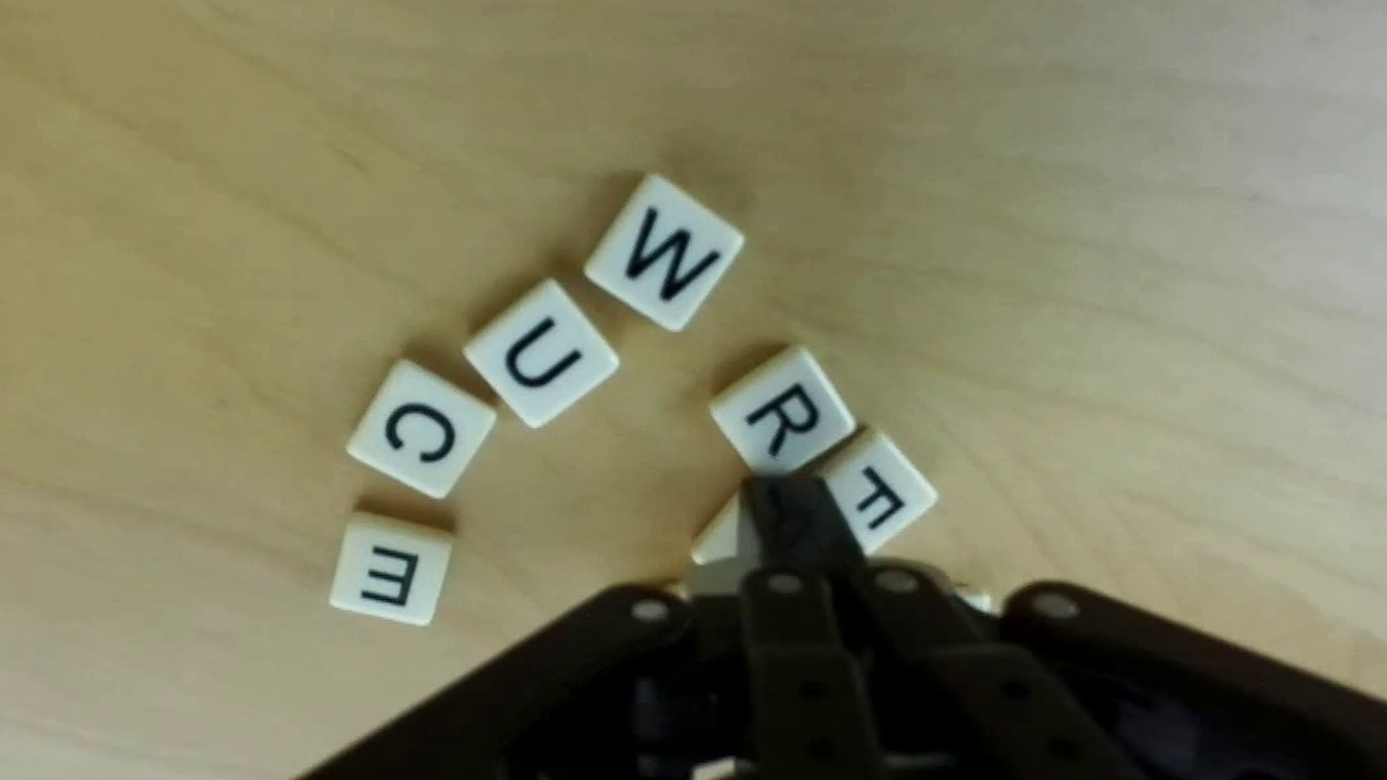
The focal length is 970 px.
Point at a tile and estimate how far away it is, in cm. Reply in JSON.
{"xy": [670, 246], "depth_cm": 15.0}
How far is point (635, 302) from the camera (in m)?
0.153
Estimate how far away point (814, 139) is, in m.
0.149
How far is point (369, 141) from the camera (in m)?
0.144
